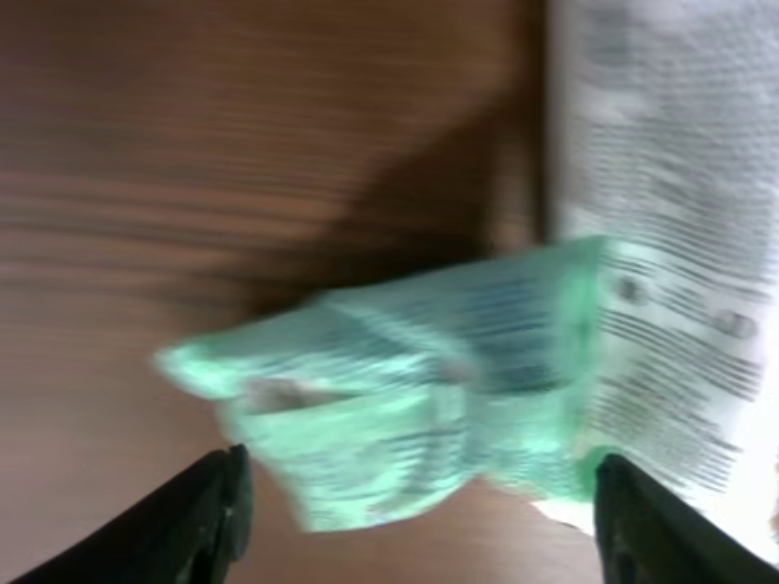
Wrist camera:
Tool tip moves 3 centimeters along its heading. Still short of the green packet seen at column 398, row 390 afterwards? Write 1 for yes and 0 for no.
1
Looking at this frame, how far are the fingertips from the package seen at column 700, row 90?
The package seen at column 700, row 90 is located 8.6 centimeters from the end effector's fingertips.
How far left or right should I steer the arm to line up with the green packet seen at column 398, row 390?
Measured sideways from the fingers, the position of the green packet seen at column 398, row 390 is 0.3 centimeters left.
